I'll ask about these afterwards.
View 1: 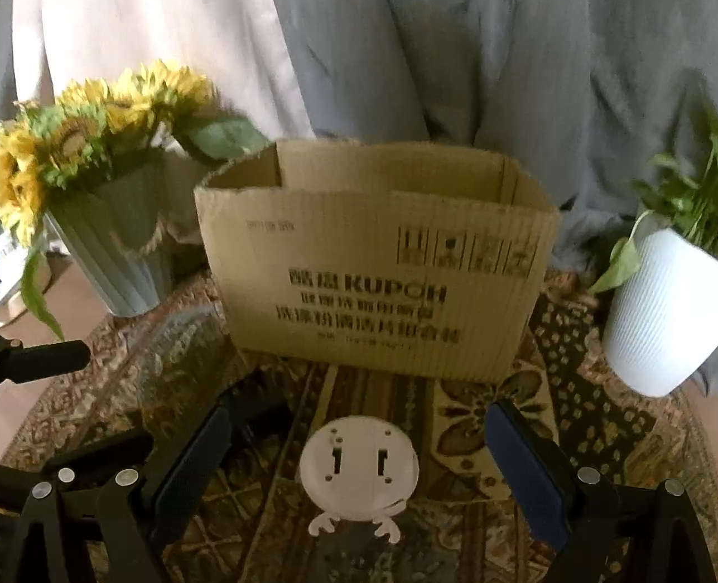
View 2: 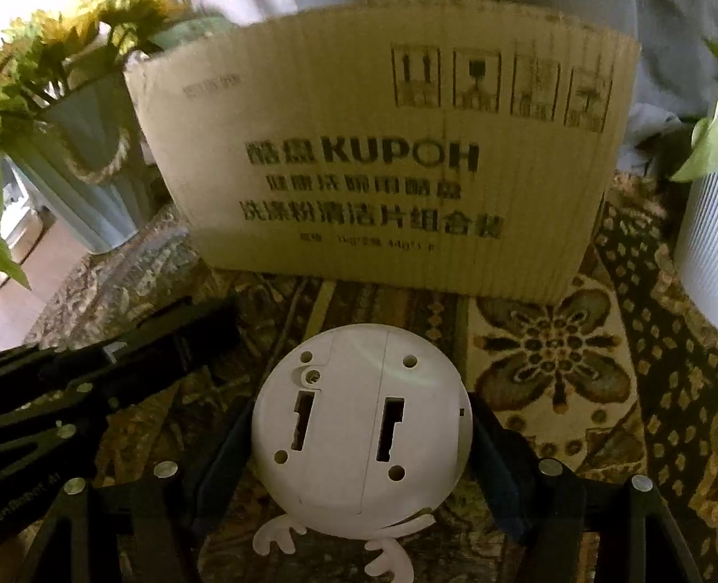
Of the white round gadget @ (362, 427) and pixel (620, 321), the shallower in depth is the white round gadget @ (362, 427).
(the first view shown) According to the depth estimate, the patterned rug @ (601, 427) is 8.3 inches from the camera.
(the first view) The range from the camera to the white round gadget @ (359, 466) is 6.8 inches.
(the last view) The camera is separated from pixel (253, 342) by 7.2 inches.
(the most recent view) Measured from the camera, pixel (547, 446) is 4.9 inches away.
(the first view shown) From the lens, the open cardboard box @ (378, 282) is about 8.3 inches away.
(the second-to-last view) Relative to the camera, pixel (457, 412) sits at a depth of 9.3 inches.
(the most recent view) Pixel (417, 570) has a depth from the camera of 3.9 inches.
